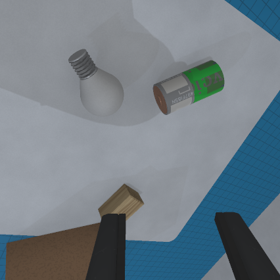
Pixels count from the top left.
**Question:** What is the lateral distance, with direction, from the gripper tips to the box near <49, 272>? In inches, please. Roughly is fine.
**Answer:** Lining my fingers up with the box near <49, 272> takes a sideways move of 3in to the left.

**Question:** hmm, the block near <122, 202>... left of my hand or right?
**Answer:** The side of the gripper that the block near <122, 202> is on is the left.

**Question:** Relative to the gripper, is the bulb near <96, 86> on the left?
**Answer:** Yes

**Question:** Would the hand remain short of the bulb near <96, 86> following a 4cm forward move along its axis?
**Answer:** Yes

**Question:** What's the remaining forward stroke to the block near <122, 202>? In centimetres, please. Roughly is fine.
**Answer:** The axial distance from the jaws to the block near <122, 202> is 12cm.

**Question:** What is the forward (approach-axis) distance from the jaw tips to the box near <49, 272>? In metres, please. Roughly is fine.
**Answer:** Along the gripper's pointing direction, the box near <49, 272> lies ahead of the fingertips by 0.07m.

